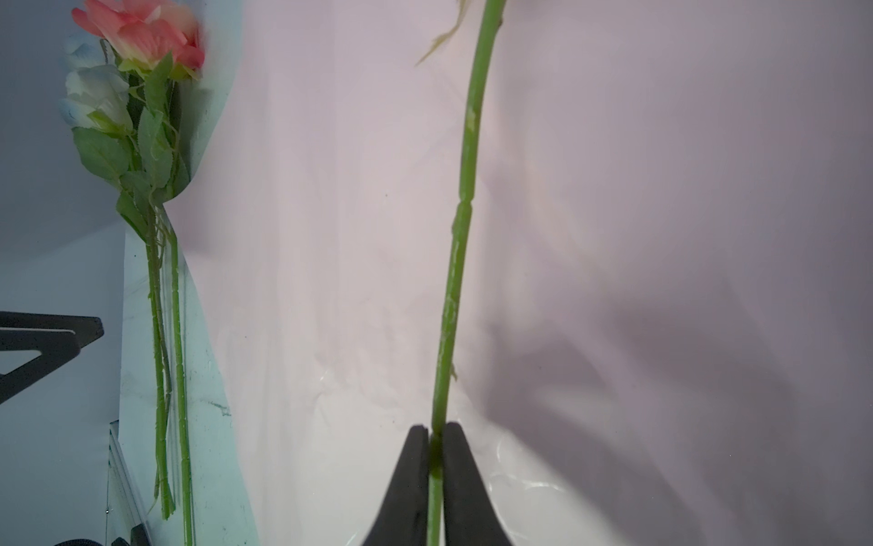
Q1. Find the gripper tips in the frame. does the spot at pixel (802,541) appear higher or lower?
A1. lower

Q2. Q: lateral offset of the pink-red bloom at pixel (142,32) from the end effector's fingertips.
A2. 22.0 cm left

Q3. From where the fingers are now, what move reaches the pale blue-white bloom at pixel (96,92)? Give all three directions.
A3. 32.8 cm left, 9.4 cm up, 28.5 cm forward

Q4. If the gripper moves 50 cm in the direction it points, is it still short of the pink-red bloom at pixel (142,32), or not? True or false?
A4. false

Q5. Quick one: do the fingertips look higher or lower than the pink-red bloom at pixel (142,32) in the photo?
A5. lower

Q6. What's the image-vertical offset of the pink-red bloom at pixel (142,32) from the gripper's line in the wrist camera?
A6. 13.1 cm up

